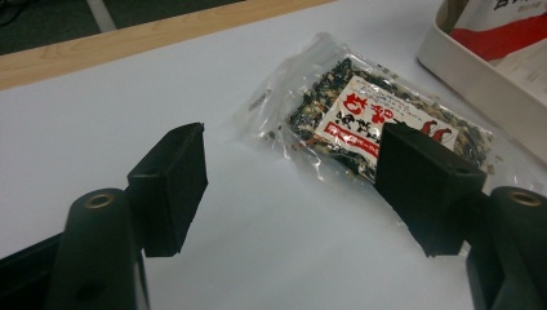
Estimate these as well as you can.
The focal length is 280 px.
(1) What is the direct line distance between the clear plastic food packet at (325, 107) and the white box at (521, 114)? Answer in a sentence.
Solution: The distance of the clear plastic food packet at (325, 107) from the white box at (521, 114) is about 19.7 cm.
